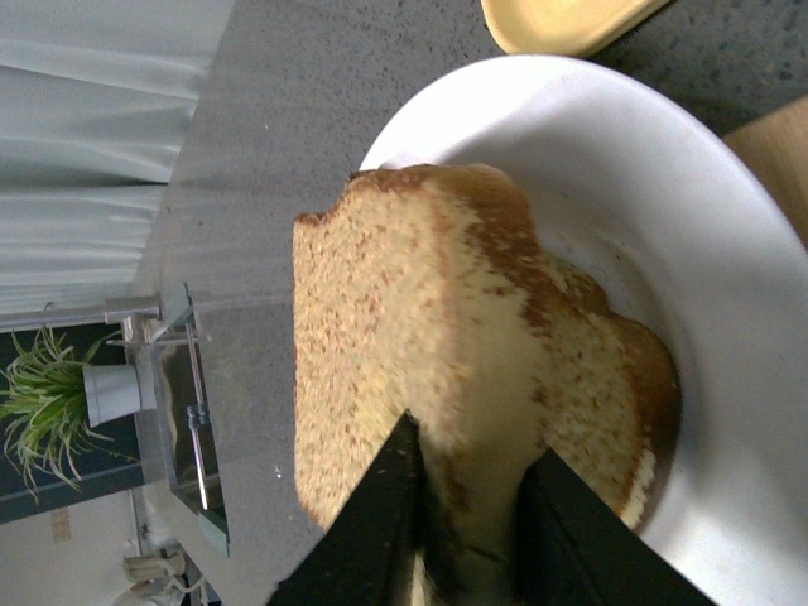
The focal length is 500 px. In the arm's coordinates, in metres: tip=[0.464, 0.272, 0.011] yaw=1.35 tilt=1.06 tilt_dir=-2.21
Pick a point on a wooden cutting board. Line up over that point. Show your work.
Wooden cutting board: pixel (773, 144)
Where the gripper would land: (444, 422)
Offset right in the picture ≈ 0.028 m
Offset up in the picture ≈ 0.055 m
Picture right, in the arm's axes = (cos(yaw), sin(yaw)) = (cos(1.35), sin(1.35)) = (0.219, 0.976)
Picture up, in the arm's axes = (-sin(yaw), cos(yaw)) = (-0.976, 0.219)
Move = offset right · picture right + offset up · picture up = 0.028 · (0.219, 0.976) + 0.055 · (-0.976, 0.219) = (-0.048, 0.039) m
Goal = tip + move = (0.464, 0.272) + (-0.048, 0.039) = (0.416, 0.311) m
Distance to move = √((-0.048)² + 0.039²) = 0.062 m
Lined up already (within 0.02 m)? 0.062 ≥ 0.02, so no
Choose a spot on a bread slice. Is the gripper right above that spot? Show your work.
Bread slice: pixel (436, 312)
Where the gripper would land: (444, 422)
Offset right in the picture ≈ 0.010 m
Offset up in the picture ≈ 0.024 m
Picture right, in the arm's axes = (cos(yaw), sin(yaw)) = (cos(1.35), sin(1.35)) = (0.219, 0.976)
Picture up, in the arm's axes = (-sin(yaw), cos(yaw)) = (-0.976, 0.219)
Move = offset right · picture right + offset up · picture up = 0.010 · (0.219, 0.976) + 0.024 · (-0.976, 0.219) = (-0.021, 0.015) m
Goal = tip + move = (0.464, 0.272) + (-0.021, 0.015) = (0.443, 0.287) m
Distance to move = √((-0.021)² + 0.015²) = 0.026 m
Lined up (within 0.02 m)? 0.026 ≥ 0.02, so no
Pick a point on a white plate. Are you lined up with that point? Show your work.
White plate: pixel (652, 205)
Where the gripper would land: (444, 422)
Offset right in the picture ≈ 0.011 m
Offset up in the picture ≈ 0.043 m
Picture right, in the arm's axes = (cos(yaw), sin(yaw)) = (cos(1.35), sin(1.35)) = (0.219, 0.976)
Picture up, in the arm's axes = (-sin(yaw), cos(yaw)) = (-0.976, 0.219)
Move = offset right · picture right + offset up · picture up = 0.011 · (0.219, 0.976) + 0.043 · (-0.976, 0.219) = (-0.040, 0.020) m
Goal = tip + move = (0.464, 0.272) + (-0.040, 0.020) = (0.424, 0.292) m
Distance to move = √((-0.040)² + 0.020²) = 0.045 m
Lined up (within 0.02 m)? 0.045 ≥ 0.02, so no
